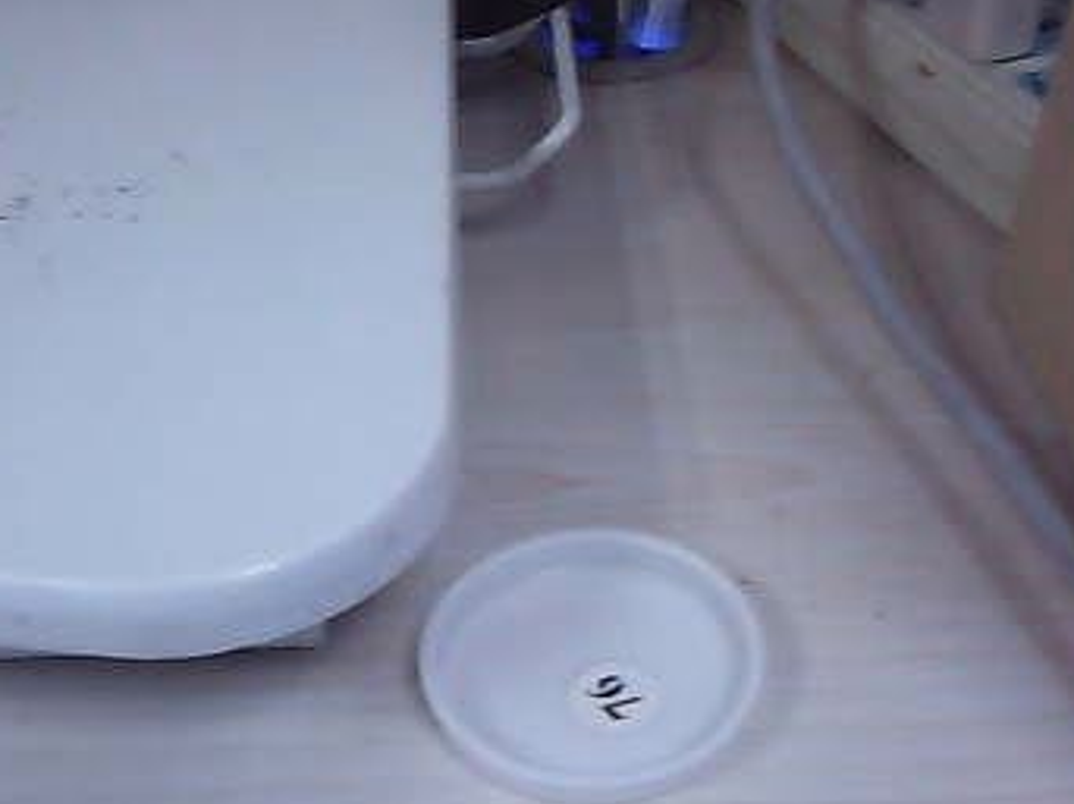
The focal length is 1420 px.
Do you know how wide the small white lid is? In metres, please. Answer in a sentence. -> I'd say 0.067 metres.
